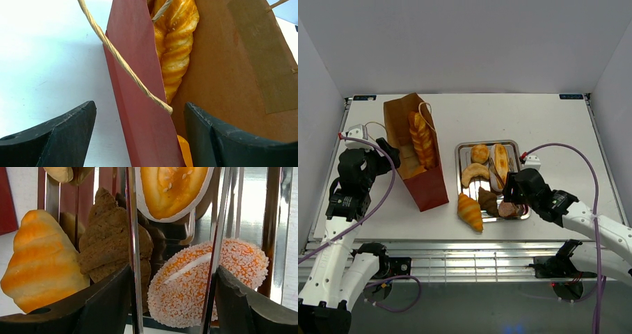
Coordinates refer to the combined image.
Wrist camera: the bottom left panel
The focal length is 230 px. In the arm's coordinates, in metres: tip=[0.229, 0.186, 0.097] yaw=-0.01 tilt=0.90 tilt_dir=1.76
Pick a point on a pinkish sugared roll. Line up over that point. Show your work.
Pinkish sugared roll: at (183, 289)
Going straight down, the gripper lands at: (187, 265)
Error right in the picture ~ -0.001 m
Error up in the picture ~ -0.019 m
Picture right, in the arm's axes = (cos(yaw), sin(yaw)) = (cos(-0.01), sin(-0.01)) = (1.000, -0.010)
Picture up, in the arm's axes = (-sin(yaw), cos(yaw)) = (0.010, 1.000)
Move = error right * picture right + error up * picture up = -0.001 * (1.000, -0.010) + (-0.019) * (0.010, 1.000) = (-0.001, -0.019) m
Target = tip + move = (0.229, 0.186) + (-0.001, -0.019) = (0.228, 0.167) m
Distance to move = sqrt((-0.001)**2 + (-0.019)**2) = 0.019 m
Lined up before the move (within 0.02 m)? 0.019 < 0.02, so yes
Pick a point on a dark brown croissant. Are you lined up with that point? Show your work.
Dark brown croissant: at (109, 238)
Going straight down, the gripper lands at: (187, 265)
Error right in the picture ~ -0.067 m
Error up in the picture ~ 0.020 m
Picture right, in the arm's axes = (cos(yaw), sin(yaw)) = (cos(-0.01), sin(-0.01)) = (1.000, -0.010)
Picture up, in the arm's axes = (-sin(yaw), cos(yaw)) = (0.010, 1.000)
Move = error right * picture right + error up * picture up = -0.067 * (1.000, -0.010) + 0.020 * (0.010, 1.000) = (-0.067, 0.021) m
Target = tip + move = (0.229, 0.186) + (-0.067, 0.021) = (0.162, 0.207) m
Distance to move = sqrt((-0.067)**2 + 0.021**2) = 0.070 m
Lined up (within 0.02 m)? 0.070 >= 0.02, so no
